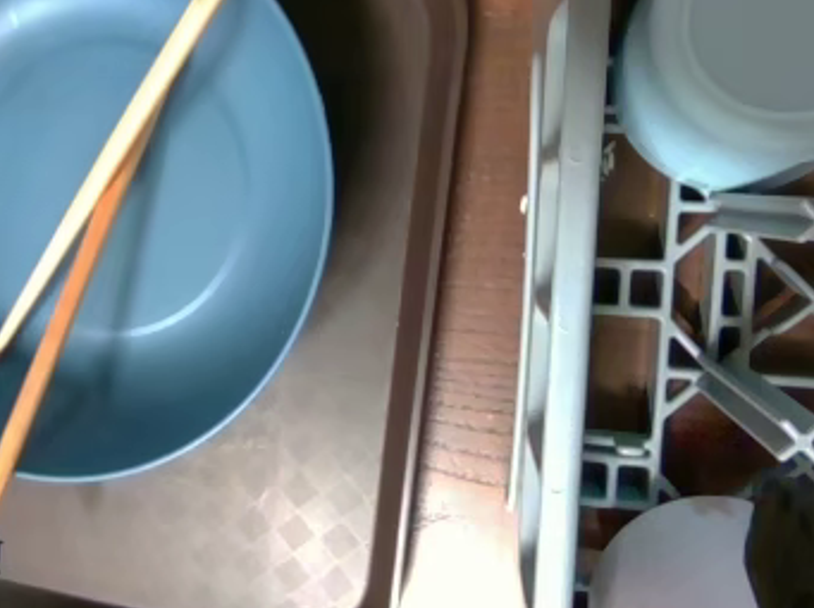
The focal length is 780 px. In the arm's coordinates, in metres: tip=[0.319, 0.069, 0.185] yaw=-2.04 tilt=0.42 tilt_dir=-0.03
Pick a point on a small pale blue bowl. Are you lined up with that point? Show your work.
Small pale blue bowl: pixel (3, 17)
Where the gripper would land: (455, 333)
Gap right in the image ≈ -0.166 m
Gap up in the image ≈ 0.115 m
Image right, in the arm's axes = (cos(yaw), sin(yaw)) = (cos(-2.04), sin(-2.04)) = (-0.452, -0.892)
Image up, in the arm's axes = (-sin(yaw), cos(yaw)) = (0.892, -0.452)
Move = gap right · image right + gap up · image up = -0.166 · (-0.452, -0.892) + 0.115 · (0.892, -0.452) = (0.178, 0.096) m
Goal = tip + move = (0.319, 0.069) + (0.178, 0.096) = (0.497, 0.165) m
Length of the move = √(0.178² + 0.096²) = 0.202 m
Lined up (within 0.02 m)? 0.202 ≥ 0.02, so no
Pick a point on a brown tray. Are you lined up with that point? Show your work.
Brown tray: pixel (208, 566)
Where the gripper would land: (455, 333)
Gap right in the image ≈ -0.097 m
Gap up in the image ≈ -0.098 m
Image right, in the arm's axes = (cos(yaw), sin(yaw)) = (cos(-2.04), sin(-2.04)) = (-0.452, -0.892)
Image up, in the arm's axes = (-sin(yaw), cos(yaw)) = (0.892, -0.452)
Move = gap right · image right + gap up · image up = -0.097 · (-0.452, -0.892) + (-0.098) · (0.892, -0.452) = (-0.044, 0.131) m
Goal = tip + move = (0.319, 0.069) + (-0.044, 0.131) = (0.275, 0.200) m
Length of the move = √((-0.044)² + 0.131²) = 0.138 m
Lined up (within 0.02 m)? 0.138 ≥ 0.02, so no
